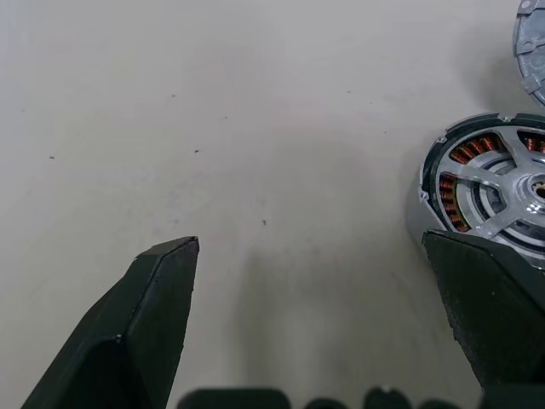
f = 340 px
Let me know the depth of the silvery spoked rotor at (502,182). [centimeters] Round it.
14 cm
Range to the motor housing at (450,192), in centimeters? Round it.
15 cm
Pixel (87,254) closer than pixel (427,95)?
yes
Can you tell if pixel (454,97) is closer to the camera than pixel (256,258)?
no
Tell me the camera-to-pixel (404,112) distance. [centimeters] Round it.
19 cm
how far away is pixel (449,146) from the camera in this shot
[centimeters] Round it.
15 cm
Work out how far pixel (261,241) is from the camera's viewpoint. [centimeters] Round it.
16 cm
